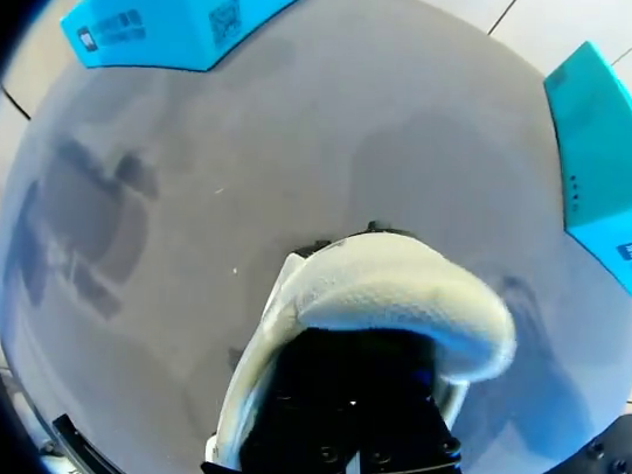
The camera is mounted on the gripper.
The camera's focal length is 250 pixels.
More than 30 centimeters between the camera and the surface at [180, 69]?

No.

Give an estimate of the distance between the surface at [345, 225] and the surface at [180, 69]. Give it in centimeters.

Approximately 24.0 centimeters.

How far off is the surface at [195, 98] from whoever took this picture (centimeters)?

Approximately 17.8 centimeters.

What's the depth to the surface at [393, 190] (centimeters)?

Approximately 16.5 centimeters.

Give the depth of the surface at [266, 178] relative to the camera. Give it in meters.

Approximately 0.164 meters.

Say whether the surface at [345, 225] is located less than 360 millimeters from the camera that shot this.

Yes.

